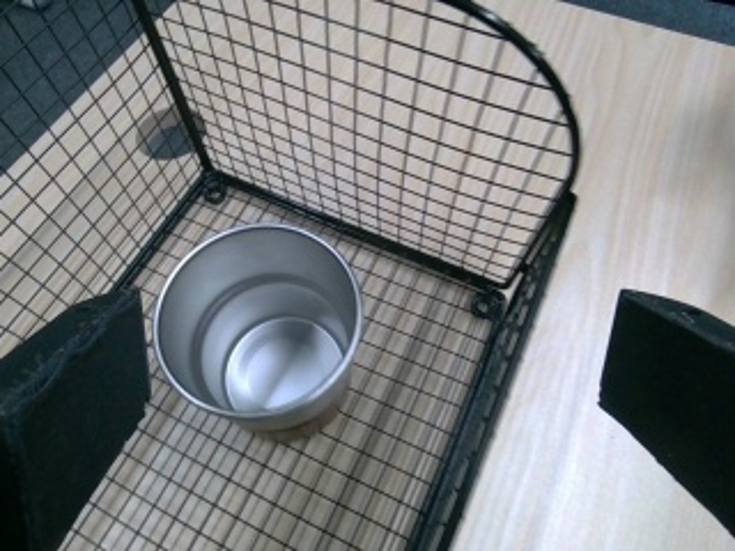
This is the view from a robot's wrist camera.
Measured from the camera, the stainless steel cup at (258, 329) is 26.1 centimeters away.
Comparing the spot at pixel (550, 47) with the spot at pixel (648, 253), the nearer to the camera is the spot at pixel (648, 253).
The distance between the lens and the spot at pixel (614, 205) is 32.2 centimeters.
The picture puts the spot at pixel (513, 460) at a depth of 25.2 centimeters.
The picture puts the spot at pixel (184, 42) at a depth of 38.8 centimeters.
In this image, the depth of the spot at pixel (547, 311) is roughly 28.9 centimeters.
